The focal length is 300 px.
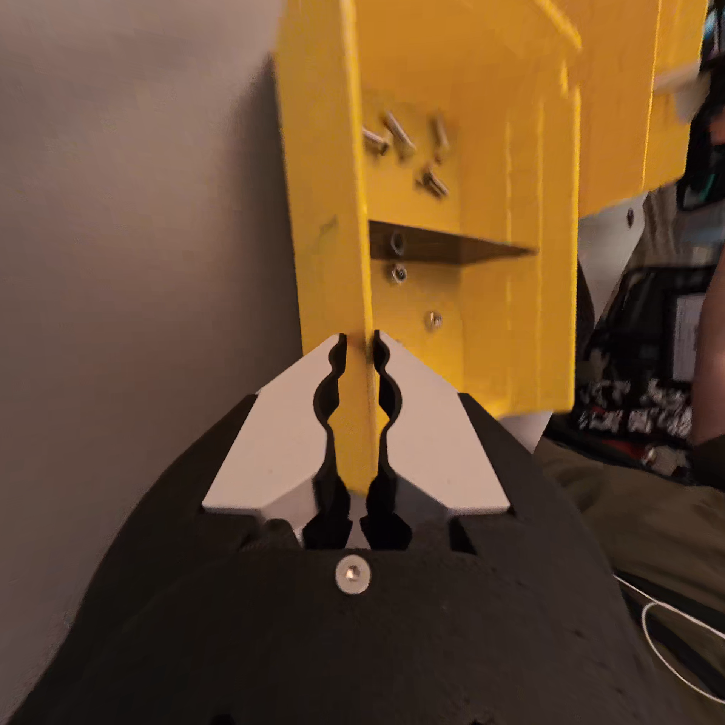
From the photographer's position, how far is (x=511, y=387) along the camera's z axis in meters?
0.30

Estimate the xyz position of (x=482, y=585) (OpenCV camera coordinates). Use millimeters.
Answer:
(19, 36, 49)

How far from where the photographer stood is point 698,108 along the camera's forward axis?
0.38 meters

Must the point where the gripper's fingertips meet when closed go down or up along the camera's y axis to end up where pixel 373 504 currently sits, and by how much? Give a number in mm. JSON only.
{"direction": "down", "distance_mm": 136}

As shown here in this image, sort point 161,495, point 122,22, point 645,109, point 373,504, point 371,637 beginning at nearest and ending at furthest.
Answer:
1. point 371,637
2. point 161,495
3. point 122,22
4. point 373,504
5. point 645,109

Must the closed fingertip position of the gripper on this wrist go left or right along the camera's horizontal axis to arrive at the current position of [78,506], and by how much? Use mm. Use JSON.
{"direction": "left", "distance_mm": 146}

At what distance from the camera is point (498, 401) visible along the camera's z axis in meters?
0.30

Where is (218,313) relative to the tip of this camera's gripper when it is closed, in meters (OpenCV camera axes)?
(-0.090, -0.016, 0.039)

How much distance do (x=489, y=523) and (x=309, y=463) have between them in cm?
4.1

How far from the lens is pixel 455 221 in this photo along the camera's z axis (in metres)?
0.30

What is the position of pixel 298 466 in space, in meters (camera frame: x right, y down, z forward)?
(-0.015, 0.025, 0.073)

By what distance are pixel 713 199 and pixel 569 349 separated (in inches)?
92.56

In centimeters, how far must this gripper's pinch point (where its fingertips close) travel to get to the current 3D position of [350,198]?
6.1

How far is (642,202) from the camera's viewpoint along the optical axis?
0.63 m

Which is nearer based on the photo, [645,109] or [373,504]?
[373,504]

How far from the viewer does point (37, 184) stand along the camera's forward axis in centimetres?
14.3

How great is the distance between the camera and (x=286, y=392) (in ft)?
0.32

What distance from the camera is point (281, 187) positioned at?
209 mm

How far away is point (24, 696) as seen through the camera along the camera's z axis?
150 mm

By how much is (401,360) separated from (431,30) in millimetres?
223

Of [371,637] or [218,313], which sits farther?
[218,313]

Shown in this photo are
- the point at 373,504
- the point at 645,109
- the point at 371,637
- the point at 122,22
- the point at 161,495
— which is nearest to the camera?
the point at 371,637

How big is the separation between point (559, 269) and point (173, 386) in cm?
30.5

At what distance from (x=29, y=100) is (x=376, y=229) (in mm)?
171

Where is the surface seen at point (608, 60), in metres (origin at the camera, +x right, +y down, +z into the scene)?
(0.232, -0.283, 0.286)

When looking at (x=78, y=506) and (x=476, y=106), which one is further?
(x=476, y=106)

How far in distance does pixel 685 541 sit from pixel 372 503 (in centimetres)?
33.9
